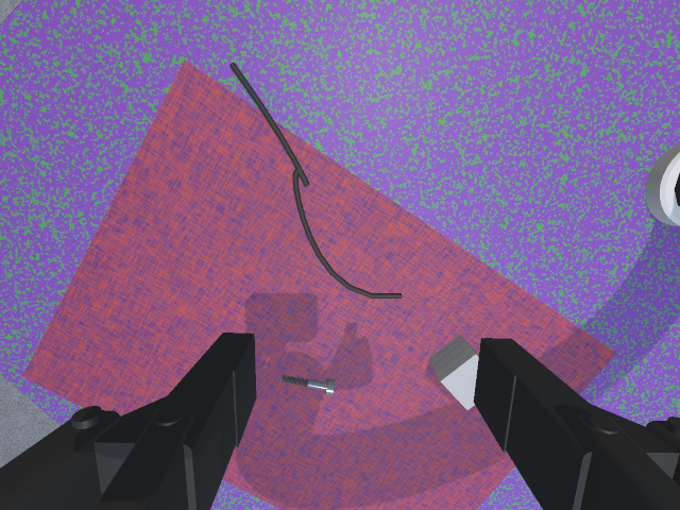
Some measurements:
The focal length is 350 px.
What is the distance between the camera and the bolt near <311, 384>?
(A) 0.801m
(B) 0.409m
(B) 0.409m
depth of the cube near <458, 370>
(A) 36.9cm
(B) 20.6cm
(A) 36.9cm
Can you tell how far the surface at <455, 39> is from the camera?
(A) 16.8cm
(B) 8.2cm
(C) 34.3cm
(C) 34.3cm
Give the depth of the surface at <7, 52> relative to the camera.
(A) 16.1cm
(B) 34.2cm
(B) 34.2cm
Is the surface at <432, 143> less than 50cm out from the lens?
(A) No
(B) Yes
(B) Yes
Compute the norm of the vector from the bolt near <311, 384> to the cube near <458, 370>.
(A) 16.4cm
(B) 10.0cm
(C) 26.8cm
(A) 16.4cm
